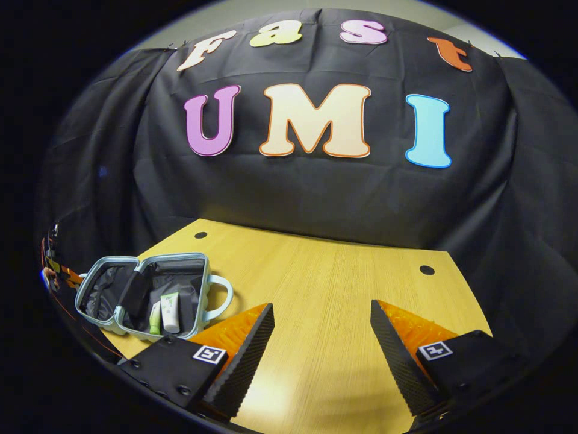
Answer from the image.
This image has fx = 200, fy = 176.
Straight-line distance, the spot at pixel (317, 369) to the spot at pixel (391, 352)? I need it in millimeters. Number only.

318

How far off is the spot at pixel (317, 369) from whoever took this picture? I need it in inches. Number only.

10.7

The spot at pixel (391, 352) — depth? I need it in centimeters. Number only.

7.8

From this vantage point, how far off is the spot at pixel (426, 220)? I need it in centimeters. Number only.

58.3

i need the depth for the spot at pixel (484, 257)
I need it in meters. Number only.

0.489

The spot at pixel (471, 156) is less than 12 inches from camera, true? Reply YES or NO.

NO

